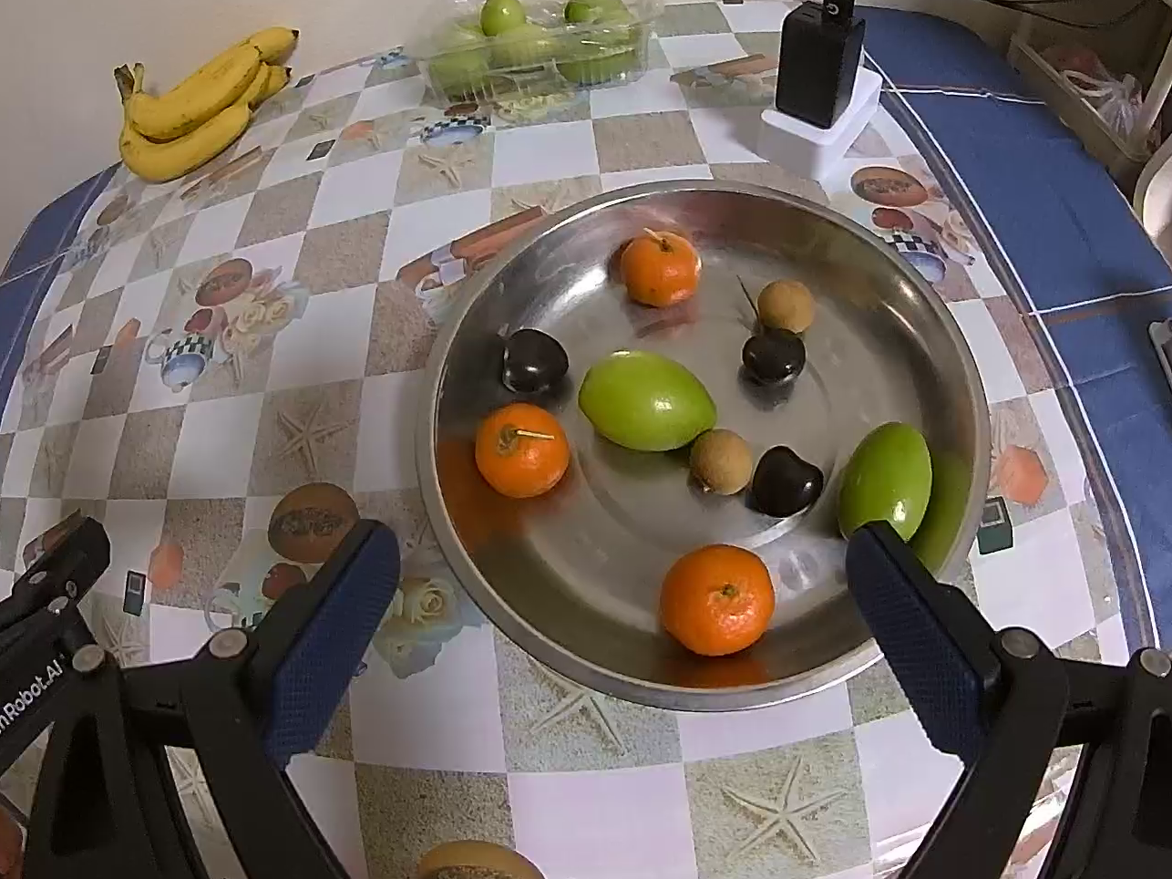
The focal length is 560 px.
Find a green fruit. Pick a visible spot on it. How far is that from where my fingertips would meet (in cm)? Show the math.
Where the fingertips would meet: pixel (623, 523), depth ~ 12.9 cm
Green fruit: pixel (639, 398), depth ~ 21.4 cm
Forward = object depth - fingertip depth = 21.4 - 12.9 = 8.5 cm
Right of the fingertips ~ 0.7 cm
Down from the fingertips ~ -2.6 cm
Straight-line distance = sqrt(forward**2 + right**2 + down**2) = sqrt(8.5**2 + 0.7**2 + (-2.6)**2) = 8.9 cm
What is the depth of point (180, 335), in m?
0.294
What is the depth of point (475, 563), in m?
0.187
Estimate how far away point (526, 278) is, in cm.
26.3
